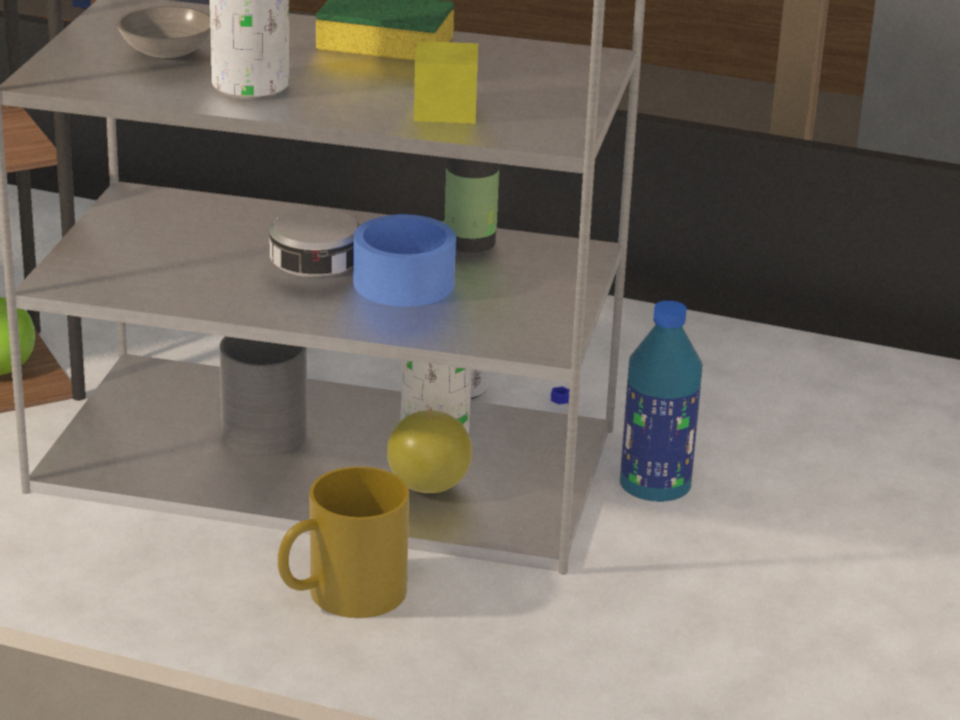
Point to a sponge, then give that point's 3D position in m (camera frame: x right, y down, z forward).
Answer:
(383, 26), at (-0.086, -0.297, 1.920)

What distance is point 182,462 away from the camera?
81.12 inches

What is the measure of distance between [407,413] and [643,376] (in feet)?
0.796

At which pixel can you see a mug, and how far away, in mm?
(263, 396), 2043 mm

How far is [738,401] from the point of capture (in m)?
2.227

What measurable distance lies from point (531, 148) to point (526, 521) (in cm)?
39.3

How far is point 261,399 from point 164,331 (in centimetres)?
31.1

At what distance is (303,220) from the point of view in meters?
2.005

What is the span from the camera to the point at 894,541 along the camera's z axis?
2006mm

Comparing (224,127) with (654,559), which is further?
(654,559)

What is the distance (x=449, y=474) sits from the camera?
1.994 meters

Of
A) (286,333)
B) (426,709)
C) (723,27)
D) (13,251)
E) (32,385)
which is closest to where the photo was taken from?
(426,709)

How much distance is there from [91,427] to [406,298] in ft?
1.253

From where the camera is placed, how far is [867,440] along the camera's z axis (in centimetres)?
216.7

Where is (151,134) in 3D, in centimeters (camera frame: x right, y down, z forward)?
(-39.8, -27.3, 261.2)

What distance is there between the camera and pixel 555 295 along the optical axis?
6.447ft

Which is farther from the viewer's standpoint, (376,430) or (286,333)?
(376,430)

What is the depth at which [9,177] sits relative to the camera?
271.1 cm

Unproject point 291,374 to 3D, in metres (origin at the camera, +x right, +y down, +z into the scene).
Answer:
(-0.179, 0.014, 2.046)
